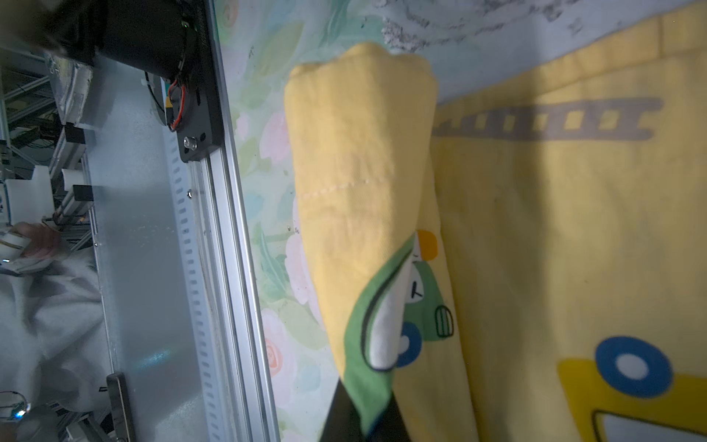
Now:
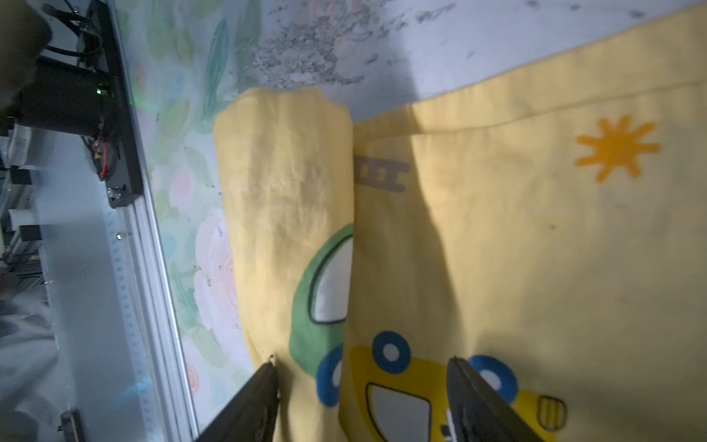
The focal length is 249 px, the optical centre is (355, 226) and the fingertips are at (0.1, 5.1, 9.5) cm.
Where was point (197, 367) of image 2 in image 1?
[280, 344]
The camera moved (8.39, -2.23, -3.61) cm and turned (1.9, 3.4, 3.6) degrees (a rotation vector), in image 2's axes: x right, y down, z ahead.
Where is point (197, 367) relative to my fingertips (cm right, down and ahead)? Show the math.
Match in image 1: (280, 344)
Lens distortion: small
Corrected for the turn = (280, 344) rotated by (-1.9, -3.4, -3.6) degrees = (270, 362)
Shift in x = 270 - 197 = 73 px
Pixels from centre = 270 - 355 = -85 px
Depth = (focal length * move right - pixels from centre * move ahead) / shift = (249 * 8.39 - (-85) * (-3.61)) / 73 = (2089.11 - 306.85) / 73 = 1782.26 / 73 = 24.4 cm
Right of the camera ≈ -15.6 cm
Down from the camera ≈ 12.8 cm
From the fingertips = (right, down, depth) - fingertips = (-15.6, 12.8, 24.4) - (0.1, 5.1, 9.5) = (-15.7, 7.7, 14.9) cm
Between the fingers? no
